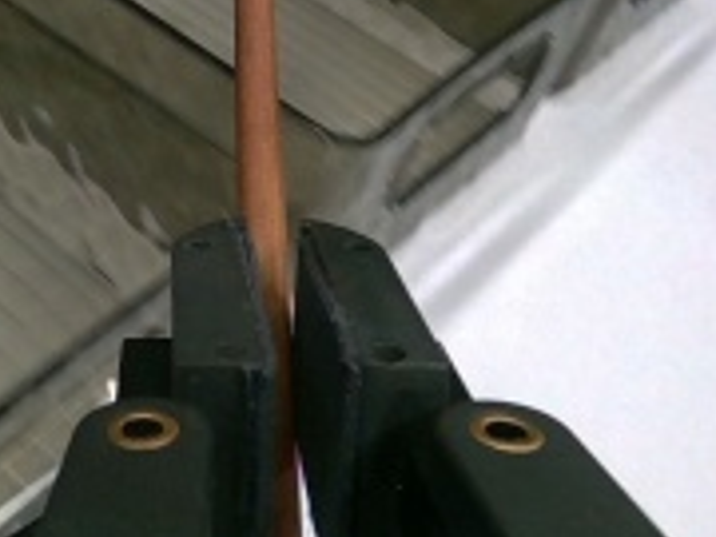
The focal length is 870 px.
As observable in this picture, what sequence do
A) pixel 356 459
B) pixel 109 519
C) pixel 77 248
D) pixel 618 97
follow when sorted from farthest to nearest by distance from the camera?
pixel 618 97
pixel 77 248
pixel 356 459
pixel 109 519

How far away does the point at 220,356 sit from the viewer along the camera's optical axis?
2.99 inches

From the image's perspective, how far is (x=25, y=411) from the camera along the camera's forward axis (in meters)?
0.14

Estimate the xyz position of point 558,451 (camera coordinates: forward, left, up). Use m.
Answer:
(0.072, -0.015, -0.014)

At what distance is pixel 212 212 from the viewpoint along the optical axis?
0.20m

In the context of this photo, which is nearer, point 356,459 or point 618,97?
point 356,459

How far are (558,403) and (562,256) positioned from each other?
62 mm

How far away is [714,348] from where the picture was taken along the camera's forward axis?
30.3 cm

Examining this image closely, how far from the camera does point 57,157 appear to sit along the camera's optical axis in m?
0.23

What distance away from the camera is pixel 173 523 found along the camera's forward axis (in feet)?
0.19

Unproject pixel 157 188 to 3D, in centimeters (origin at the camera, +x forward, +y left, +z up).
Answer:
(20.9, 5.0, 2.0)

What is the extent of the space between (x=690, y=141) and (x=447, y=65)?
10.3 centimetres

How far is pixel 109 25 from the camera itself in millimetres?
224

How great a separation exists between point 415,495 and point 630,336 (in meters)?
0.23

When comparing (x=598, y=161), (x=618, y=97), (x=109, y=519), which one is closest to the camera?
(x=109, y=519)

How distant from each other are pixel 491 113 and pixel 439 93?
0.09m

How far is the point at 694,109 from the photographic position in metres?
0.39

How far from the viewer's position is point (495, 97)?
307 mm

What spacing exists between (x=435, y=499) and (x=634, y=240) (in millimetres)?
273

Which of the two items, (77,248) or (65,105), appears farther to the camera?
(77,248)

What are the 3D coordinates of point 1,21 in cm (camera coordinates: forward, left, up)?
(21.0, 9.2, 6.4)

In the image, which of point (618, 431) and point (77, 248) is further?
point (618, 431)

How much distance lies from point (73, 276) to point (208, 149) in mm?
81
